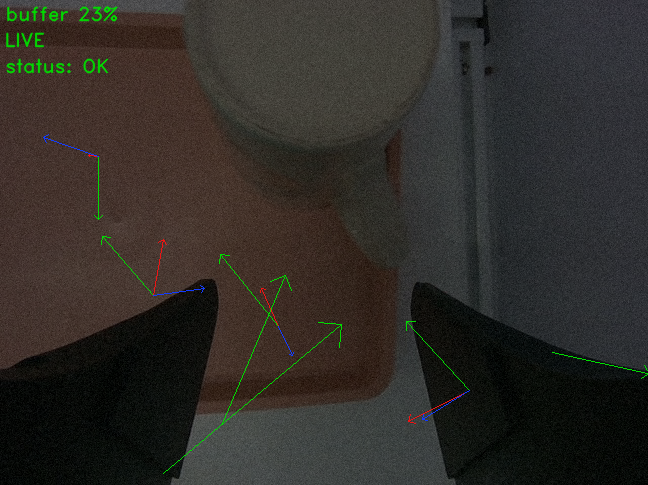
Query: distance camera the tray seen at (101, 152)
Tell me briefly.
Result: 9.5 inches, roughly.
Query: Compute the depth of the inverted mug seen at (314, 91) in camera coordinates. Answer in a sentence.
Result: It's 4.4 inches away.
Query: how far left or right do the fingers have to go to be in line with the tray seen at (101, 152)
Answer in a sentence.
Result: It comes to 5.2 inches left.
